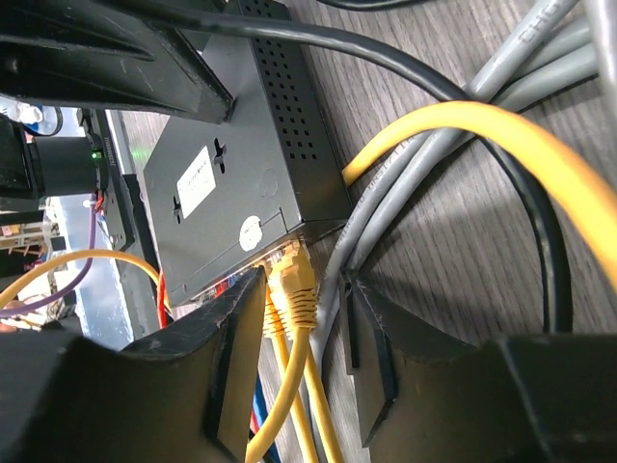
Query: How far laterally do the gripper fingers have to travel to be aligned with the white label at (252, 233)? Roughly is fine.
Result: Left: 0.02 metres.
